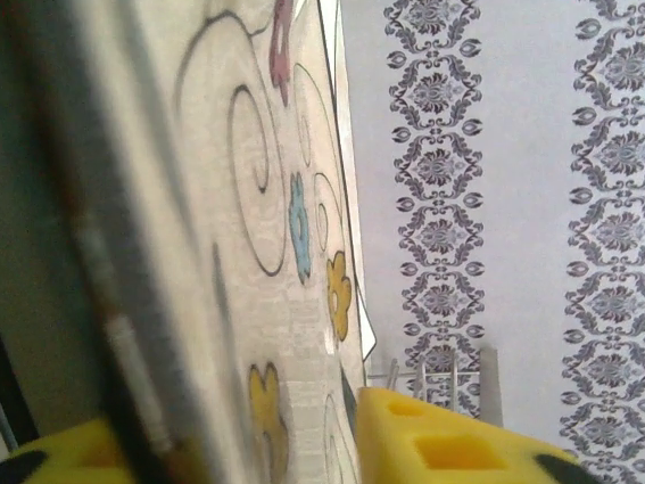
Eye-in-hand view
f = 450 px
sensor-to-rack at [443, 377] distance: 0.422 m
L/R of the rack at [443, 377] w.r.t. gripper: right
